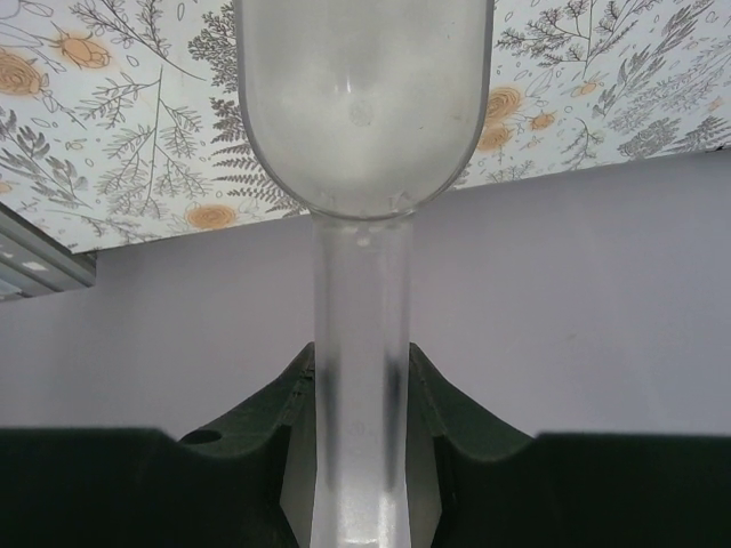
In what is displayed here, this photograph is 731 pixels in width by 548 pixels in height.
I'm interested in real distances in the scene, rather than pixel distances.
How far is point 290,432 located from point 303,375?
27mm

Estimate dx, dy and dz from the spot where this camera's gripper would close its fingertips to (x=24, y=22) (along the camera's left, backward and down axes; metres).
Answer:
(0.146, -0.043, -0.130)

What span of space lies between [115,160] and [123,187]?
0.032 metres

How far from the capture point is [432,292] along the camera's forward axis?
0.437 meters

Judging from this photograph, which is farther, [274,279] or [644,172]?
[644,172]

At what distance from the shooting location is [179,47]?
0.718 ft

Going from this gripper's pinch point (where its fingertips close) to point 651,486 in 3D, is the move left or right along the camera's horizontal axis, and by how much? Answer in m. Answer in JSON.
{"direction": "right", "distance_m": 0.021}

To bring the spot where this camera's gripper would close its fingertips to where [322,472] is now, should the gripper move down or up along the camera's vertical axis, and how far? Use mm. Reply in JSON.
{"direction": "down", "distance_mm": 33}

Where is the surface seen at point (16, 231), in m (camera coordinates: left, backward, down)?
(0.265, -0.337, -0.036)

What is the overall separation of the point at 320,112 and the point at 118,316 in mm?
405

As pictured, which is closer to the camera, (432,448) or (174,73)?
(432,448)

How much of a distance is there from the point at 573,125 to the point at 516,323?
0.184 meters

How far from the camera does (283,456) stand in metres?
0.068

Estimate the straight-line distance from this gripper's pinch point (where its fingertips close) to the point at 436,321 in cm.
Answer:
28.9

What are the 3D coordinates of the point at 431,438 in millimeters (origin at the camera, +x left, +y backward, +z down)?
(-10, -66, 23)

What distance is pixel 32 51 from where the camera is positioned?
0.205 m

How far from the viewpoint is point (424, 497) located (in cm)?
7.4

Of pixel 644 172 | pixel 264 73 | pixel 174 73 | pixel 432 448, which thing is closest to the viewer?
pixel 432 448

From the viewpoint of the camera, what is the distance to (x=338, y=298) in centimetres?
10.4

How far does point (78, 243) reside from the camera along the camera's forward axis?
36.7 centimetres

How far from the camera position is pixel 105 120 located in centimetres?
25.2

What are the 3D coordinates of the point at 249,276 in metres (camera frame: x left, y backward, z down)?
(0.112, -0.434, -0.002)

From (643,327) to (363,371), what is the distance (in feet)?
1.407

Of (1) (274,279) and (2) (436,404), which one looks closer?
(2) (436,404)

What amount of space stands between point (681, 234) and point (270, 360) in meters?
0.448

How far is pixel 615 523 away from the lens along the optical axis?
2.9 cm

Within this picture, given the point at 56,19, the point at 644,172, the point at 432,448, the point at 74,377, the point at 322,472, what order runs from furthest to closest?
1. the point at 644,172
2. the point at 74,377
3. the point at 56,19
4. the point at 322,472
5. the point at 432,448
